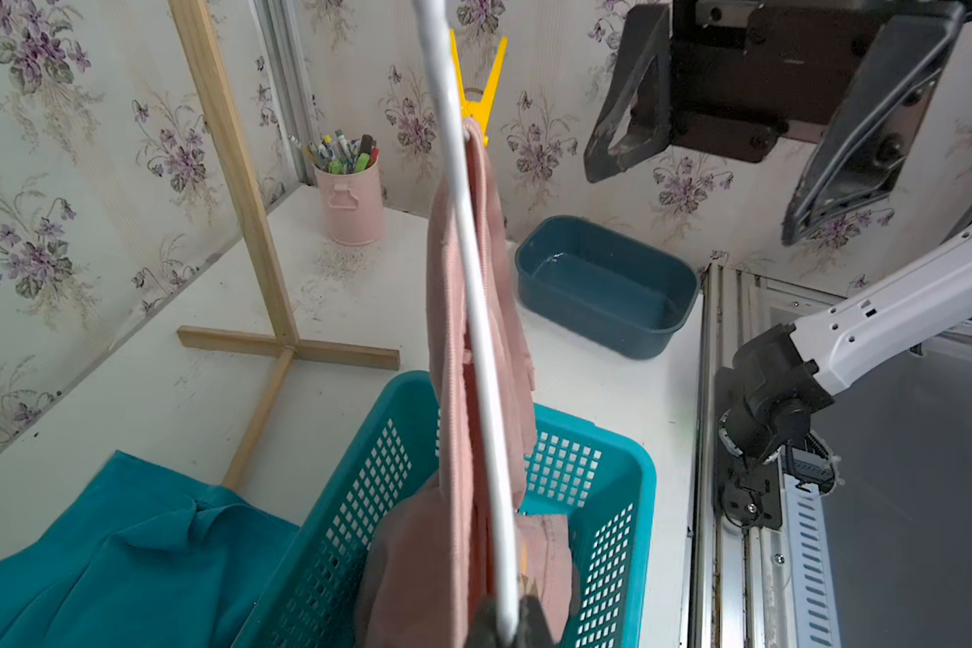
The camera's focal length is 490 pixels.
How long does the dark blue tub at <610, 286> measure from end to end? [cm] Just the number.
25.7
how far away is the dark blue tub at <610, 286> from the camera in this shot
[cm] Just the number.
75.2
